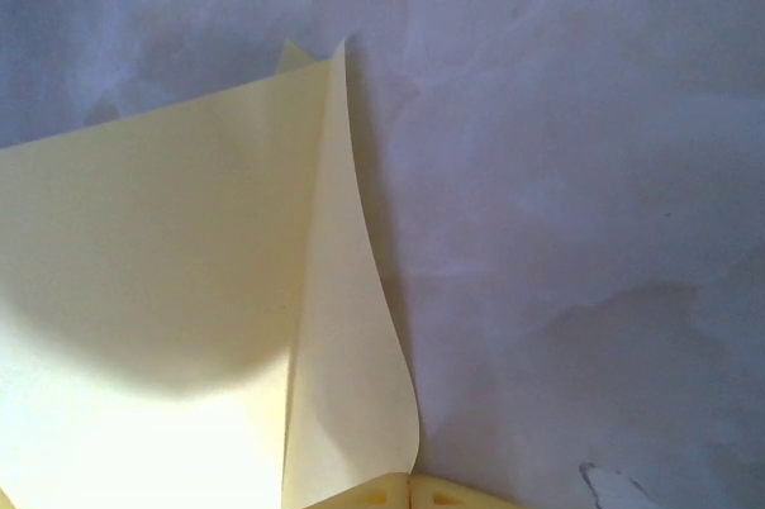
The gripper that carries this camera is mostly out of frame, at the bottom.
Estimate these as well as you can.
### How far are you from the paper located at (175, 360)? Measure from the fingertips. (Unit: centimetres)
6 cm

